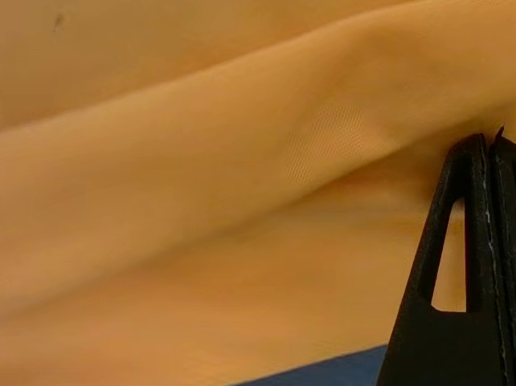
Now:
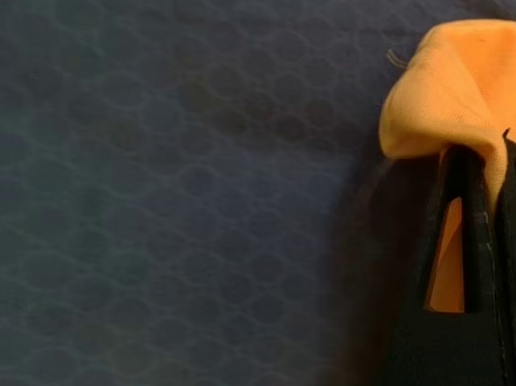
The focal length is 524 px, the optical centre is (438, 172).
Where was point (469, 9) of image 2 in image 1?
out of view
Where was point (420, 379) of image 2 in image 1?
on the gripper
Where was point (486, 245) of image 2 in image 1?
on the gripper
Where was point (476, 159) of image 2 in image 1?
on the gripper
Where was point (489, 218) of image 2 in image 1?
on the gripper
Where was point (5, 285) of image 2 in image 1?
out of view
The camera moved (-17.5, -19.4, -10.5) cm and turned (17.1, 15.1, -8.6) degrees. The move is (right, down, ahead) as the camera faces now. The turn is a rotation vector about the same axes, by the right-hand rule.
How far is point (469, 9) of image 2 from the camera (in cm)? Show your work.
In image 1: out of view, so can't triangulate
Estimated depth ≈ 13.4 cm
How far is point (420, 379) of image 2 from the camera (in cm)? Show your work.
In image 1: it moves with the camera, so can't triangulate
Estimated depth ≈ 7.4 cm
